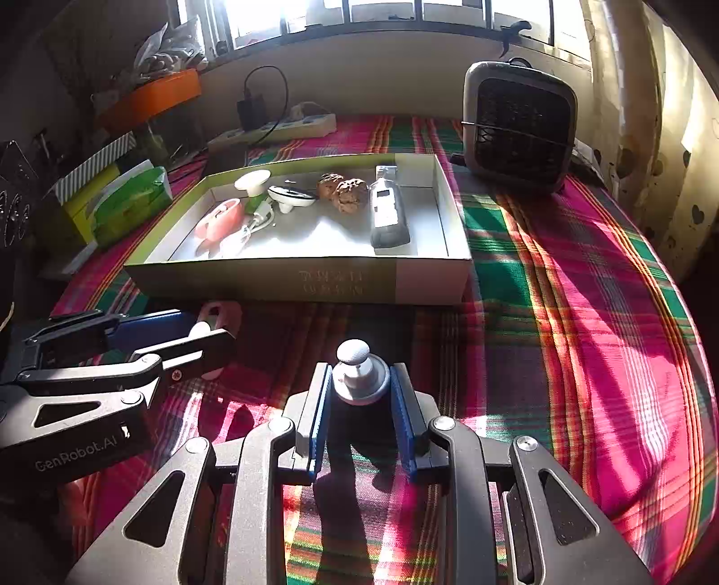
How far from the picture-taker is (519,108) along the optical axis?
17.7 cm

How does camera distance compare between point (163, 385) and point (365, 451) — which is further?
point (365, 451)

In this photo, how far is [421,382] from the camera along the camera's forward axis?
0.128m

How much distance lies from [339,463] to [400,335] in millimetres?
72

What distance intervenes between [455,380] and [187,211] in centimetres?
27.6

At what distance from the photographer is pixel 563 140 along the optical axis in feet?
0.573

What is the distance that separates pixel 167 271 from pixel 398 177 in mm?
209

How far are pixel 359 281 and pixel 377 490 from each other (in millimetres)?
102

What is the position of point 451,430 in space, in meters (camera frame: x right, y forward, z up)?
(0.029, 0.075, -0.040)

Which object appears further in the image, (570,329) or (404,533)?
(570,329)

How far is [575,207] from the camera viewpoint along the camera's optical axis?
0.729 feet

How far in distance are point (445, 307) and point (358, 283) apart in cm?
5.2

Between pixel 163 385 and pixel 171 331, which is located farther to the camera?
pixel 171 331

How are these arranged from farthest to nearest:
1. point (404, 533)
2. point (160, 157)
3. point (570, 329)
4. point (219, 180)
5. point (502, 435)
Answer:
point (160, 157) > point (219, 180) > point (570, 329) > point (502, 435) > point (404, 533)

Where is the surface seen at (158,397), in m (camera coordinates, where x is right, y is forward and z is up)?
(-0.071, 0.076, -0.034)

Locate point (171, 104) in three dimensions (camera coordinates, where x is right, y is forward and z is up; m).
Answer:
(-0.390, 0.367, 0.413)

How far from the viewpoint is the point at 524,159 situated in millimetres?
210

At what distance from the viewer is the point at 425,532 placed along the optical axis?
8.2 centimetres

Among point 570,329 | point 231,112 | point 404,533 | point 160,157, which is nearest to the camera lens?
point 404,533

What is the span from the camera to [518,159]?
0.213 metres

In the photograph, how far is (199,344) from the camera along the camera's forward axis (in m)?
0.111

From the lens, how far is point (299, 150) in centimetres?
34.9

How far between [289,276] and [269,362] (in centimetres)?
4.8
